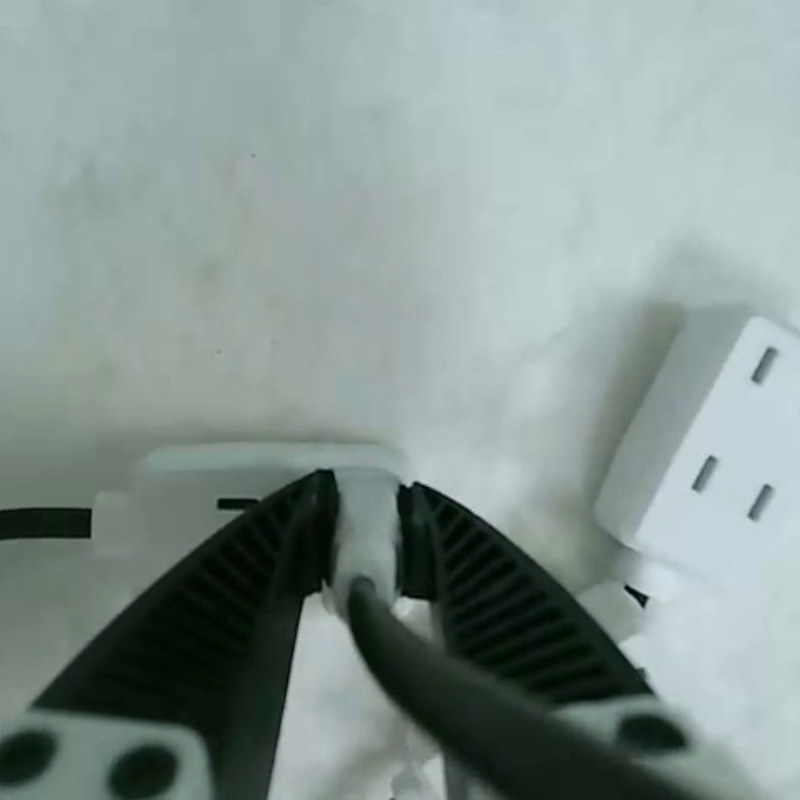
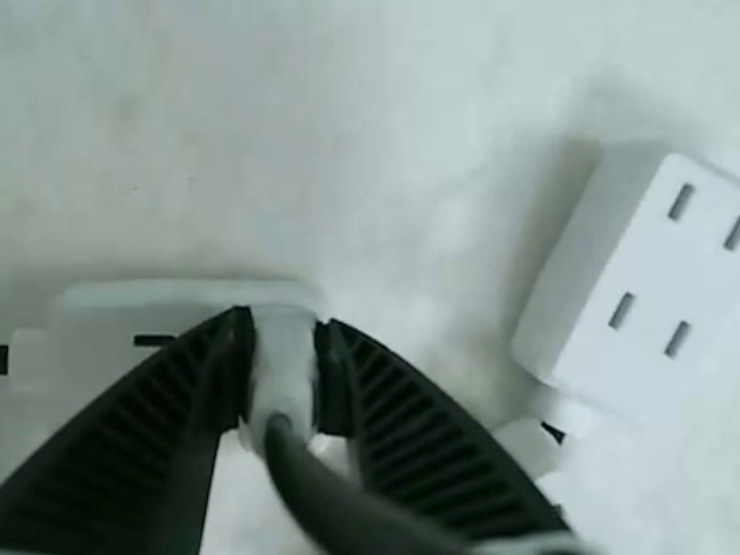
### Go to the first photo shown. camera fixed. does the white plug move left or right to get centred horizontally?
left

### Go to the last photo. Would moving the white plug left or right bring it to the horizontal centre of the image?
left

